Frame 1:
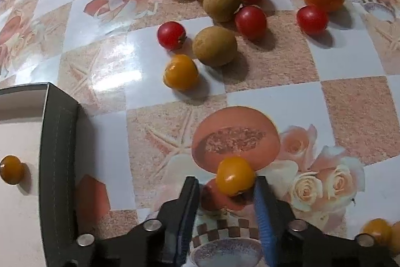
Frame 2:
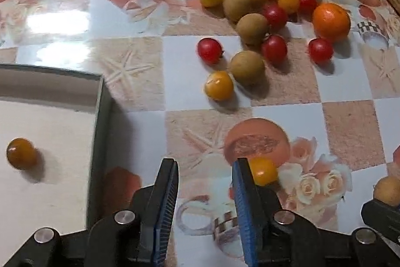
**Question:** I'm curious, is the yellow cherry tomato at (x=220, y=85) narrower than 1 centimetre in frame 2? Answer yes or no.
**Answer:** No

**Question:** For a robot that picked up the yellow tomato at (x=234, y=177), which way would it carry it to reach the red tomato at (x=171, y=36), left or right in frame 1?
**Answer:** left

